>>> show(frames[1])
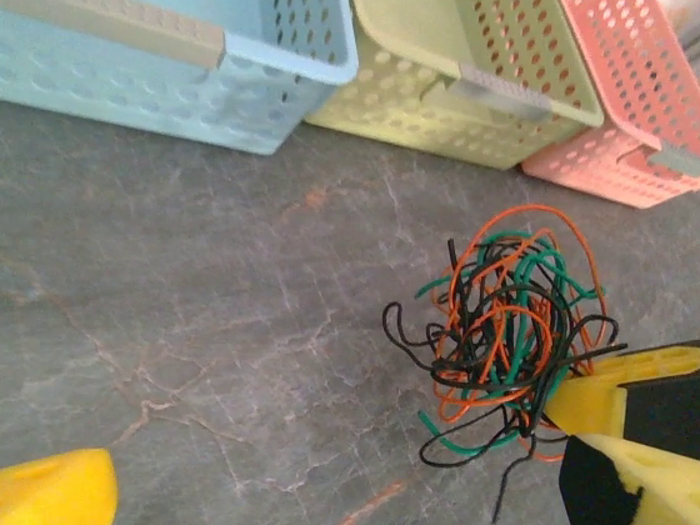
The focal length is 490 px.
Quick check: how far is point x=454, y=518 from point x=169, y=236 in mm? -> Close to 210 millimeters.
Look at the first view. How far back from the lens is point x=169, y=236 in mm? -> Roughly 238 millimeters from the viewpoint.
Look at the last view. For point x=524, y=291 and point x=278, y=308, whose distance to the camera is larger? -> It would be point x=278, y=308.
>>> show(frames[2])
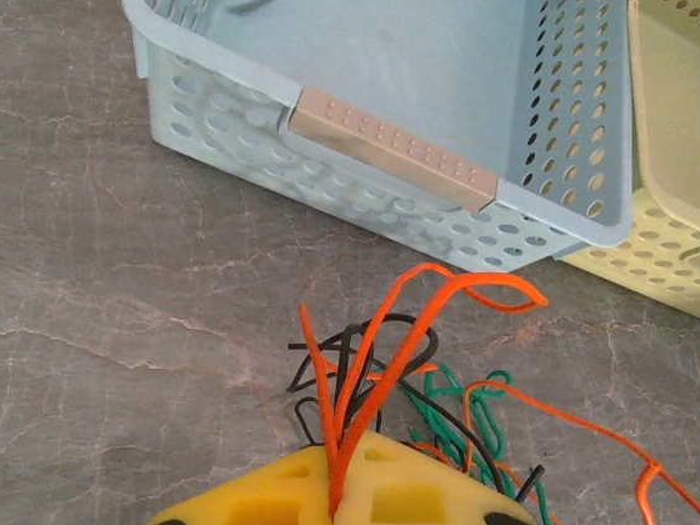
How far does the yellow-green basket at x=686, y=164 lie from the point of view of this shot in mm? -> Depth: 377 millimeters.
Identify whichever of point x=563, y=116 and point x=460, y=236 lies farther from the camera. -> Point x=563, y=116 sits farther back.
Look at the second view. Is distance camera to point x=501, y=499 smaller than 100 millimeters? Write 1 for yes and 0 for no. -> 1
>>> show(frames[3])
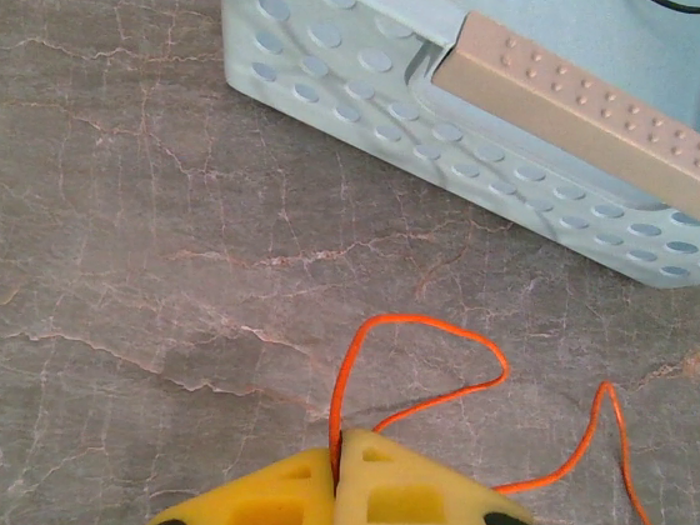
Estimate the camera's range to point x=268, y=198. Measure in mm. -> 173 millimeters or so.
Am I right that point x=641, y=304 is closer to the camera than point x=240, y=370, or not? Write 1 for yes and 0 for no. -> 0
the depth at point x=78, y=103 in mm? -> Looks like 162 millimeters.
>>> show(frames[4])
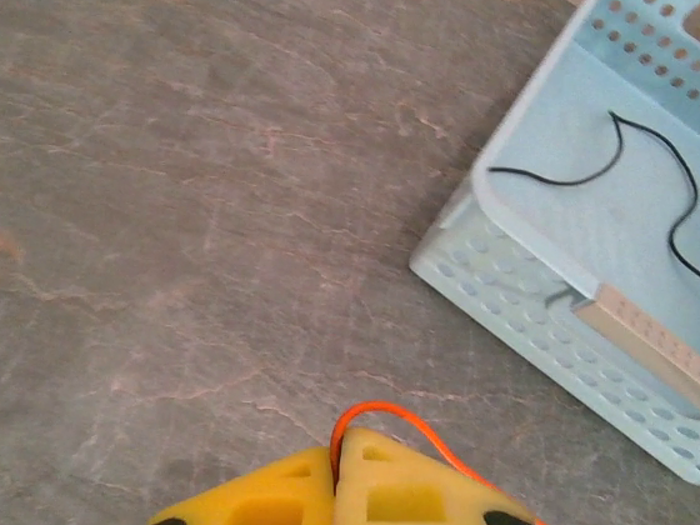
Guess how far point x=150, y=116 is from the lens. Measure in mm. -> About 254 millimeters from the camera.
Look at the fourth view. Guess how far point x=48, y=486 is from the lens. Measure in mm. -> It's about 176 millimeters away.
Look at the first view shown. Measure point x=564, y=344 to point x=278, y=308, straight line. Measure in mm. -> About 137 millimeters.
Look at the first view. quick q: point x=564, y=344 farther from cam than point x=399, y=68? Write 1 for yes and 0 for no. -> 0
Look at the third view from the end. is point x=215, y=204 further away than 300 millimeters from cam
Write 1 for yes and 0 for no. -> 0
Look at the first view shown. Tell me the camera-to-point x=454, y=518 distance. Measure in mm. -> Depth: 262 millimeters.
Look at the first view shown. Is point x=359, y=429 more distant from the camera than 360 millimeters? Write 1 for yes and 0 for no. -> 0
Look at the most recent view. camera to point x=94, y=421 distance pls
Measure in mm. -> Point x=94, y=421 sits about 190 millimeters away.
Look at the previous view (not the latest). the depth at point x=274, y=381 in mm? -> It's roughly 160 millimeters from the lens.
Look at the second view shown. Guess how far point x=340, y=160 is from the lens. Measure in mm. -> I'd estimate 193 millimeters.
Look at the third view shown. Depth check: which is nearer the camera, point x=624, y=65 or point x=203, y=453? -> Point x=203, y=453 sits closer.
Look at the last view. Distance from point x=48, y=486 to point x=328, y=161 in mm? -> Just about 200 millimeters.
